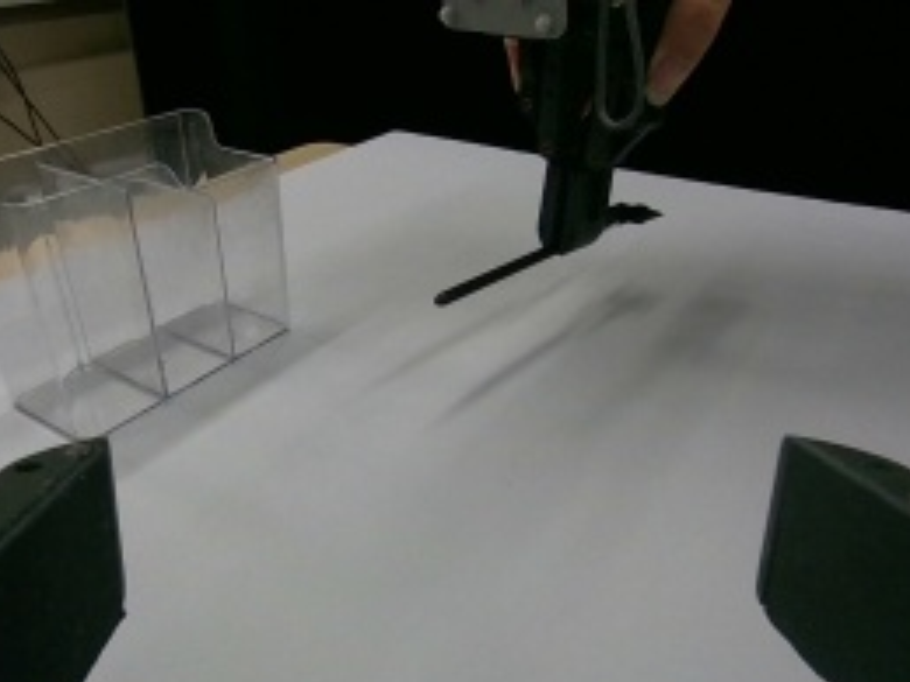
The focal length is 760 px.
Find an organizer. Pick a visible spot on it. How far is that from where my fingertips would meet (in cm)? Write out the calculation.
Where the fingertips would meet: at (445, 469), depth ≈ 11.4 cm
Organizer: at (117, 225), depth ≈ 28.2 cm
Ahead = object depth - fingertip depth = 28.2 - 11.4 = 16.8 cm
Right of the fingertips ≈ -10.8 cm
Down from the fingertips ≈ -8.0 cm
Straight-line distance = sqrt(ahead^2 + right^2 + down^2) = sqrt(16.8^2 + (-10.8)^2 + (-8.0)^2) = 21.5 cm
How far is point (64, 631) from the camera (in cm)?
8.0
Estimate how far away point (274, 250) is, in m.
0.357
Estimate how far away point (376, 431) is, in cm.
31.5
